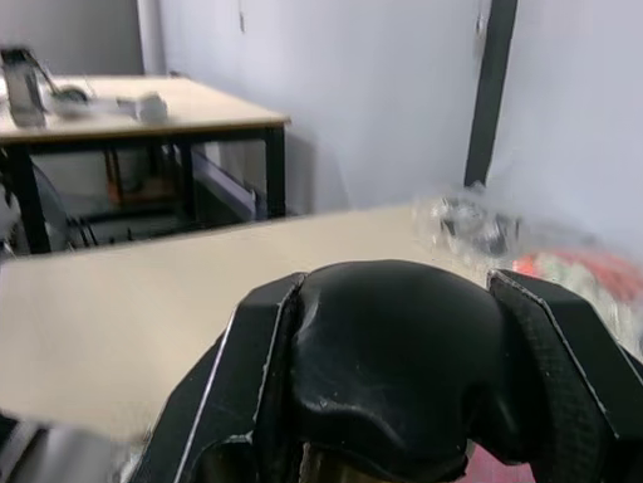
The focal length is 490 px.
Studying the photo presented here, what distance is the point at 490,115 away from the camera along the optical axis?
108.8 cm

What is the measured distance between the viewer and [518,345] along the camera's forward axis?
75 mm

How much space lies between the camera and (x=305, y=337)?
7.3 centimetres

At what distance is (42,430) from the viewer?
1.011ft

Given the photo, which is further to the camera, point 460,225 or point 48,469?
point 460,225

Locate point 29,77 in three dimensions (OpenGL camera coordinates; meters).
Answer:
(-0.806, 0.453, -1.413)

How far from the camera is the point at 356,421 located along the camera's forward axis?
6.2 cm

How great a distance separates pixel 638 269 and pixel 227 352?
0.731 meters

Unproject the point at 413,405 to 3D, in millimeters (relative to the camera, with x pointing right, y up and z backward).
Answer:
(12, -22, -64)

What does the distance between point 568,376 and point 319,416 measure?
1.32 inches

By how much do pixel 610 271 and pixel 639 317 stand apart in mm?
103

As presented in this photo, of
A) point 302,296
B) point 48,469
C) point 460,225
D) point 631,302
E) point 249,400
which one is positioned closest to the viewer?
point 249,400

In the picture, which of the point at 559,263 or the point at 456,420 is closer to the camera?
the point at 456,420

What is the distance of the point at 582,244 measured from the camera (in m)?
0.856

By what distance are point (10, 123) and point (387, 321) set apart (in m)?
1.660

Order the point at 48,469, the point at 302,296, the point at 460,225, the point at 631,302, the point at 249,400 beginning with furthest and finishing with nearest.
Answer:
the point at 460,225
the point at 631,302
the point at 48,469
the point at 302,296
the point at 249,400

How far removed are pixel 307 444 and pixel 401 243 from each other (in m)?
0.807

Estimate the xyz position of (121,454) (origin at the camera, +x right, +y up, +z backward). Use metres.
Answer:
(-0.127, -0.135, -0.313)

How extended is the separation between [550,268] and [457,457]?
0.663 metres

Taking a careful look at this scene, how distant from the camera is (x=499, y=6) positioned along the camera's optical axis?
1.027 meters

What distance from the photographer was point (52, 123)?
4.739 ft

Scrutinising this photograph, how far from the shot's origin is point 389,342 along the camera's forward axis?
70 mm

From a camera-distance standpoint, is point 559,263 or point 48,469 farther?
point 559,263
